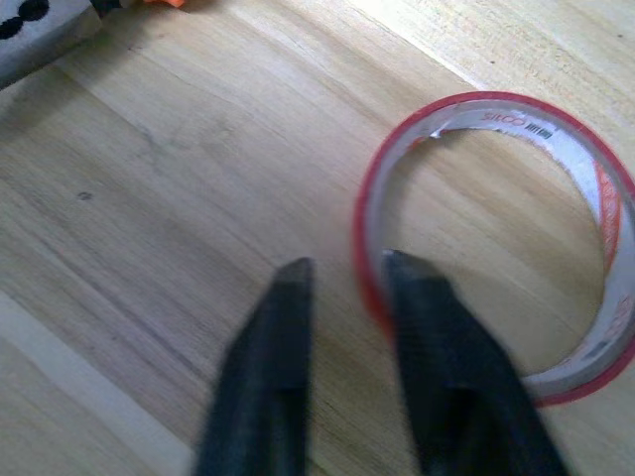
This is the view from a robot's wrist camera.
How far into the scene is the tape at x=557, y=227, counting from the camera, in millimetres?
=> 126 millimetres.
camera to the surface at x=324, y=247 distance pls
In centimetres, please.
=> 11.9 centimetres.
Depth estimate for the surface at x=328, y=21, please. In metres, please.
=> 0.138 metres.
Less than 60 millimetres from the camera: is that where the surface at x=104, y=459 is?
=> No.
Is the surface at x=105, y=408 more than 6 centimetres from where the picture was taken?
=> Yes.
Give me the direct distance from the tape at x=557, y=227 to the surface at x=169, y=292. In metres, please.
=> 0.123 metres.
